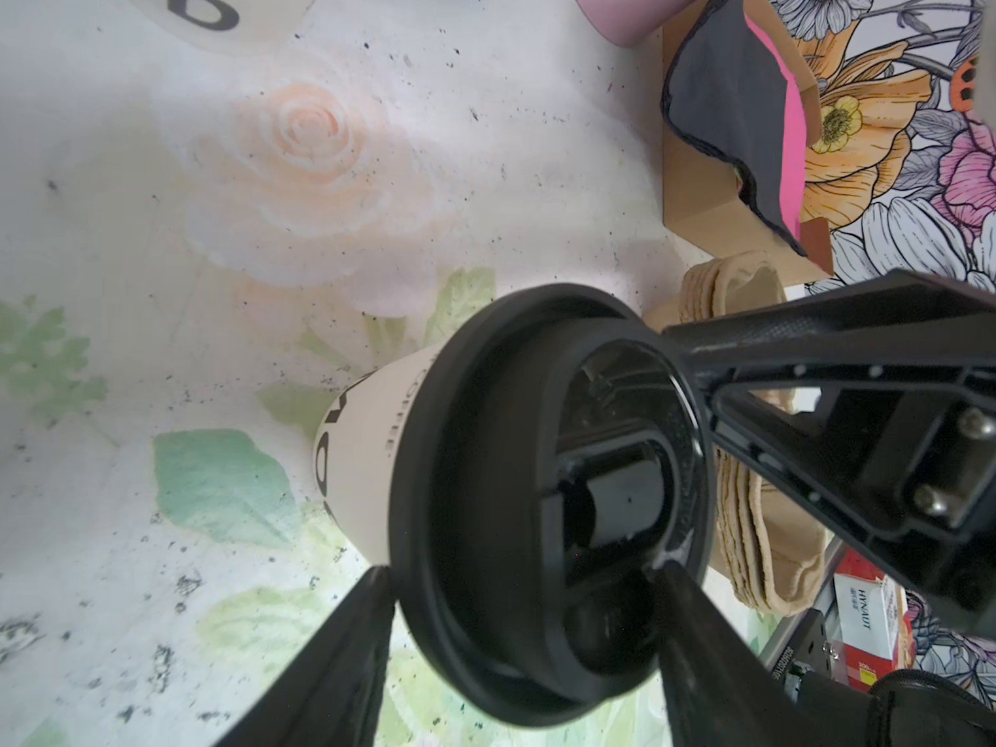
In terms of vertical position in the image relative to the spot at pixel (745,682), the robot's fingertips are further up.
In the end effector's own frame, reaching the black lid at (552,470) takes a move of 0.00 m to the right, 0.04 m up and 0.01 m back.
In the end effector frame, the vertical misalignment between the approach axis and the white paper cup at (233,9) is 0.11 m up.
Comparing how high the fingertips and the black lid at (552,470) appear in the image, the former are lower.
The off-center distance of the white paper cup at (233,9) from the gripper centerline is 0.09 m to the left.
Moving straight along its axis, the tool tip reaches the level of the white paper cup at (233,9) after 0.11 m.
